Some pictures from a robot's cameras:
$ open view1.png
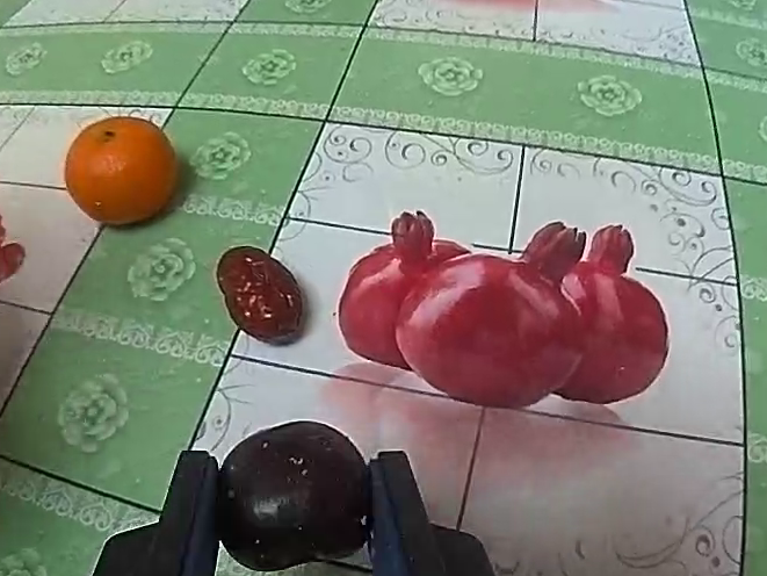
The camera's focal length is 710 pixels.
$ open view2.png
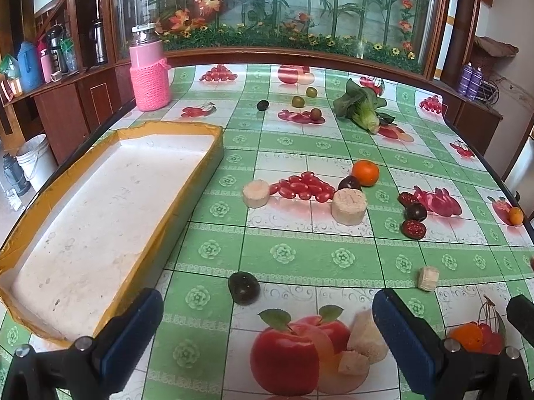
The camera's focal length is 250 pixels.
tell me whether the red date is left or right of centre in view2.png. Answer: right
